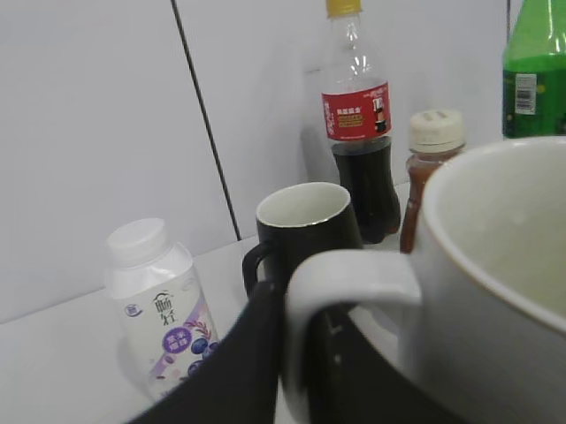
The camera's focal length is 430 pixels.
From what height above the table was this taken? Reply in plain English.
The camera is 234 millimeters above the table.

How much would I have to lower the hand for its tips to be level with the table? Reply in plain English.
The tool tip's height over the table is 155 millimeters.

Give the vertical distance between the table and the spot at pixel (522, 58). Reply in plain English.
The spot at pixel (522, 58) is 159 millimeters above the table.

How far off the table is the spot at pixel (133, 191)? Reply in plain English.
Measured up from the table, the spot at pixel (133, 191) is at 93 millimeters.

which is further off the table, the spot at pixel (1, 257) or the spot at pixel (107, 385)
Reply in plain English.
The one that's higher is the spot at pixel (1, 257).

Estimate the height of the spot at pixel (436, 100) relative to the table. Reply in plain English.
The spot at pixel (436, 100) is 92 millimeters above the table.

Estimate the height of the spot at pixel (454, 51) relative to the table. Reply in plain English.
The spot at pixel (454, 51) is 143 millimeters above the table.

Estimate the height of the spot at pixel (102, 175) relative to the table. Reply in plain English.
Relative to the table, the height of the spot at pixel (102, 175) is 117 millimeters.

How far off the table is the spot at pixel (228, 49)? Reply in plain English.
Relative to the table, the height of the spot at pixel (228, 49) is 205 millimeters.

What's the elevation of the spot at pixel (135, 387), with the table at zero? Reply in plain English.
Relative to the table, the height of the spot at pixel (135, 387) is 0 millimeters.

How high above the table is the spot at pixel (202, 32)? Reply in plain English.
The spot at pixel (202, 32) is 226 millimeters above the table.

